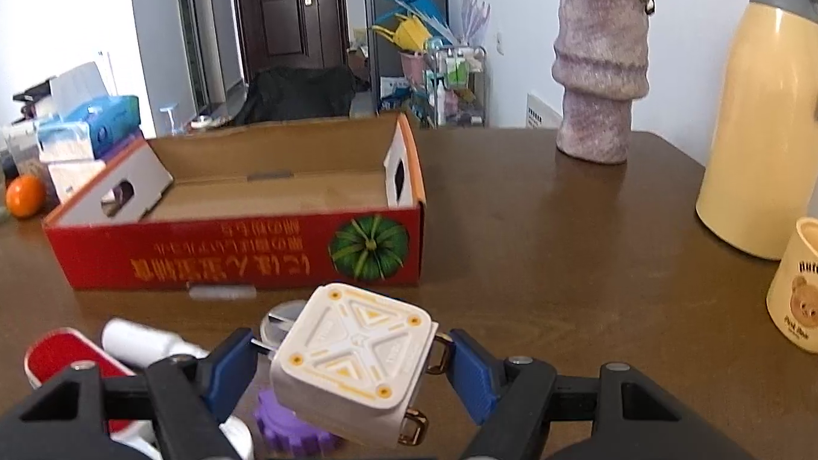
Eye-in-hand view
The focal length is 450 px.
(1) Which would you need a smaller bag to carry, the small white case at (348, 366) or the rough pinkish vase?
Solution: the small white case
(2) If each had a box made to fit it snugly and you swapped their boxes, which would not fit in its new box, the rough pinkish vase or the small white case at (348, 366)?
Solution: the rough pinkish vase
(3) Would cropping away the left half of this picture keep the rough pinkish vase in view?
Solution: yes
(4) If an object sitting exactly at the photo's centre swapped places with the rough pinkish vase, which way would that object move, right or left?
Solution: right
